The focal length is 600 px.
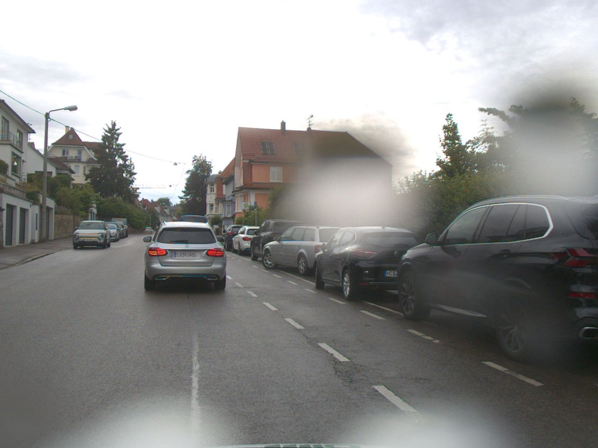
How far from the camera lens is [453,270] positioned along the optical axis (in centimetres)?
827

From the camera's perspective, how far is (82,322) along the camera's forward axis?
8671 mm

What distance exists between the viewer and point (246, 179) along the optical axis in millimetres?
69929

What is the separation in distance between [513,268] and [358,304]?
13.4 feet

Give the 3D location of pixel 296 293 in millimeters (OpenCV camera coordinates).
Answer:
(-55, 1340, 12246)

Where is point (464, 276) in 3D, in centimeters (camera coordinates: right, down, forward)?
(217, 66, 799)

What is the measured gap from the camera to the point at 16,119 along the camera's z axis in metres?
57.2

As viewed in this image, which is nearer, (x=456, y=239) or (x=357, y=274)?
(x=456, y=239)

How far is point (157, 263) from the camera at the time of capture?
1207cm

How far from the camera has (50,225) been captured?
147ft

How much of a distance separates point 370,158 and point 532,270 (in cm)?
6819

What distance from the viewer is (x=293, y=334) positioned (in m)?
7.65

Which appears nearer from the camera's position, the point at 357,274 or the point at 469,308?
the point at 469,308

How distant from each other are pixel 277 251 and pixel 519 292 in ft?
44.6

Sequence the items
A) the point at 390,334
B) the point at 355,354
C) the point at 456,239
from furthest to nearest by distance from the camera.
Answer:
1. the point at 456,239
2. the point at 390,334
3. the point at 355,354

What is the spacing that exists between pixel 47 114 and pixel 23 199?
7656mm

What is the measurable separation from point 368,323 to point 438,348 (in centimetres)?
166

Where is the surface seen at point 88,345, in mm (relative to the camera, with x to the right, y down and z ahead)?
(-2438, 1344, 6931)

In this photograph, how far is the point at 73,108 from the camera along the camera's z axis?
39.8 meters

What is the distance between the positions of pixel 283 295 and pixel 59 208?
127ft

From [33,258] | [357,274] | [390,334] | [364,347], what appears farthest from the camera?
[33,258]

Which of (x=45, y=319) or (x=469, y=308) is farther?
(x=45, y=319)

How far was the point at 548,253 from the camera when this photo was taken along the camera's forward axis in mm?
6366
